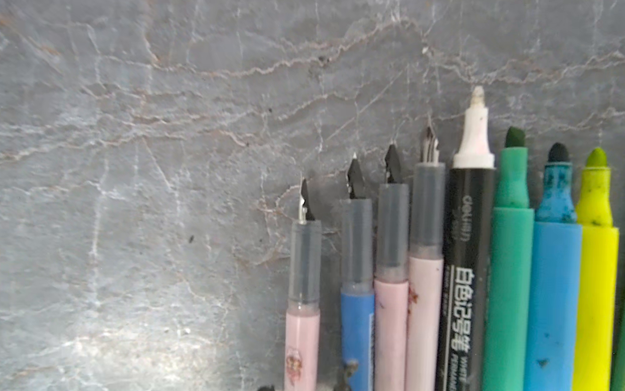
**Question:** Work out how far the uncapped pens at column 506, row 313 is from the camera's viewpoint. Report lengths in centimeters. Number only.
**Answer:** 11.5

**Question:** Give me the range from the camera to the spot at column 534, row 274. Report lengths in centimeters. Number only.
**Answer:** 11.8

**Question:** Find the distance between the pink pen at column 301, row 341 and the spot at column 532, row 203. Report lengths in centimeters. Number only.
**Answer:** 9.7

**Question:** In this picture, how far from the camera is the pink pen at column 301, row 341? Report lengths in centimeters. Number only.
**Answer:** 11.3

